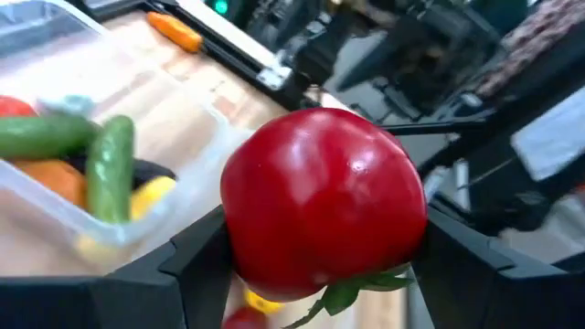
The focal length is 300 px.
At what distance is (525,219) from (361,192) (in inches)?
32.42

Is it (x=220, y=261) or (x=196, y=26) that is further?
(x=196, y=26)

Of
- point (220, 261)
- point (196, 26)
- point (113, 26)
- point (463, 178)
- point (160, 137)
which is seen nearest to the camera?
point (220, 261)

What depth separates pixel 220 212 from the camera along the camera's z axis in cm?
9.4

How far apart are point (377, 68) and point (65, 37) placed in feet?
1.669

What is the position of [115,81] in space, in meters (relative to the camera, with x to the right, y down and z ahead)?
(-0.291, -0.139, 0.479)

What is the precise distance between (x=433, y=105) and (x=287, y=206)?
2.044 metres

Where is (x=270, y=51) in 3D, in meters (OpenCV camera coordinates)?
(-0.065, -0.312, 0.798)

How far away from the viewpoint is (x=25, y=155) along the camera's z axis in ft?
0.927

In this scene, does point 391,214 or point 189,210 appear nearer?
point 391,214

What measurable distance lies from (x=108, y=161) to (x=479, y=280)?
1.105ft

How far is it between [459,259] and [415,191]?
0.021 metres

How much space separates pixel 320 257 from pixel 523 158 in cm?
298.7

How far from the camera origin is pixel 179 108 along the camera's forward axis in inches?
20.33

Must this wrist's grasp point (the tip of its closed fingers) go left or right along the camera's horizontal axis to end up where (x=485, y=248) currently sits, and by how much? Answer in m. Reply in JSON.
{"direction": "right", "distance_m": 0.036}

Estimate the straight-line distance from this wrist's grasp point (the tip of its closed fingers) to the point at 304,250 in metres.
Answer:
0.033

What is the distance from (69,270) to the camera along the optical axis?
310 mm

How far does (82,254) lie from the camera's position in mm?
322

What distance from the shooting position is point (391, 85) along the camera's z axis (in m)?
1.977

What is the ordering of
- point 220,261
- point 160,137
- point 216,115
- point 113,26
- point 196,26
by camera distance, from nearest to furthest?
point 220,261
point 216,115
point 160,137
point 113,26
point 196,26

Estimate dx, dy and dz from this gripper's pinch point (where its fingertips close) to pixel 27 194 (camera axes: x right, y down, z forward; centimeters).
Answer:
(-19.6, 0.0, 9.5)

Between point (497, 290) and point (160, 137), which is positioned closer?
point (497, 290)

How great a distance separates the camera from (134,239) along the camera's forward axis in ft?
0.740

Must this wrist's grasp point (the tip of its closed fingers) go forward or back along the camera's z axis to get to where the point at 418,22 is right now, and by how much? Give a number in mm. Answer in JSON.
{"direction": "forward", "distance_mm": 129}

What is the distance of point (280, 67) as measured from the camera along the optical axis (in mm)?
726

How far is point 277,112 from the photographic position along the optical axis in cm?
65.5

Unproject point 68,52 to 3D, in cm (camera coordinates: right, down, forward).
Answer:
(-35.8, -18.2, 46.4)
